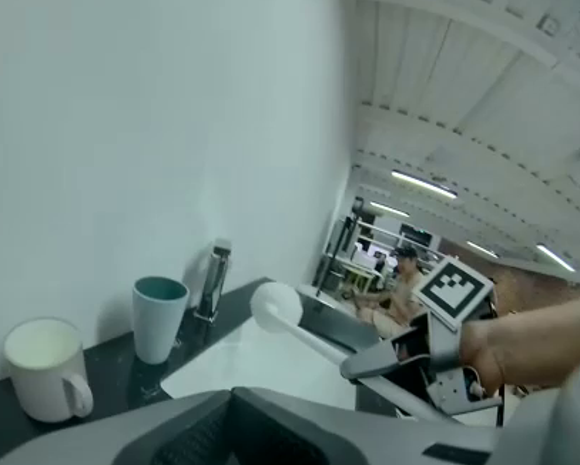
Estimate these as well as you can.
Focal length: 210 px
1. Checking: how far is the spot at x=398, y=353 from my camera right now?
21.4 cm
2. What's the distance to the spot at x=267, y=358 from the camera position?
45.2 cm
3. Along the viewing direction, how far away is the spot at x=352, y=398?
41.8 cm
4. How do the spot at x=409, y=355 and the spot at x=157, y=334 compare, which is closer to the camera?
The spot at x=409, y=355
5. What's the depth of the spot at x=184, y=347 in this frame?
36.7 cm
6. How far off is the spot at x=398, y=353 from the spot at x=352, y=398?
32.3 cm
